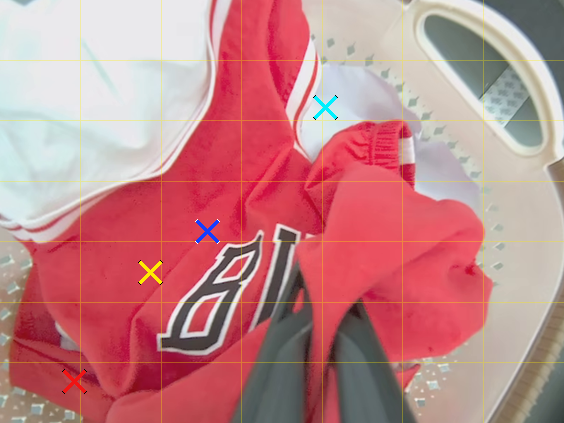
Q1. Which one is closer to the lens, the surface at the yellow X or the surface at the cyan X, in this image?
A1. the surface at the yellow X

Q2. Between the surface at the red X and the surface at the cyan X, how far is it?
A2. 0.211 m

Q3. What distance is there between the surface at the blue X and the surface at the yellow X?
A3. 0.033 m

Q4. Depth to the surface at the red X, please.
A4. 0.174 m

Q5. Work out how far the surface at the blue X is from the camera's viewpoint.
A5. 0.173 m

